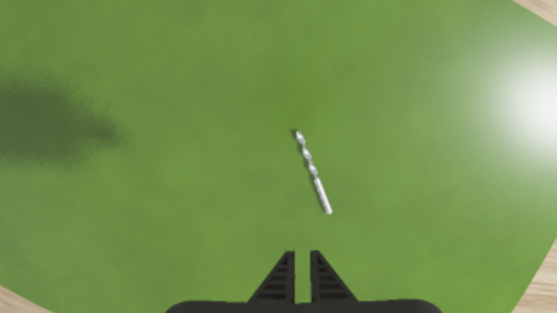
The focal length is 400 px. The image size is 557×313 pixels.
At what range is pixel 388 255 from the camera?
0.287 meters

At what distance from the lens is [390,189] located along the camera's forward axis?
0.271 metres

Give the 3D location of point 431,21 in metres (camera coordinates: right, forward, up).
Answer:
(0.100, 0.236, 0.087)

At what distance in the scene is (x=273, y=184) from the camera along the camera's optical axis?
0.273 metres

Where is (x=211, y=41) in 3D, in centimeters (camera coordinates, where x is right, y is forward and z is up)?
(-4.3, 24.5, 7.3)

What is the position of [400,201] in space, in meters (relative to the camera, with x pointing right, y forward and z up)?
(0.086, 0.274, -0.033)

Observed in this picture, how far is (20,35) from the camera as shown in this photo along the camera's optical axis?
246 millimetres

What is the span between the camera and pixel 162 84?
0.255 meters

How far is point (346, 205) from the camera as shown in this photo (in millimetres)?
276

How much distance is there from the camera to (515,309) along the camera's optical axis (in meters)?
0.305

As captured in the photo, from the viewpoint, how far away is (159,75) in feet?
0.830

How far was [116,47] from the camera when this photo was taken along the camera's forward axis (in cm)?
24.8
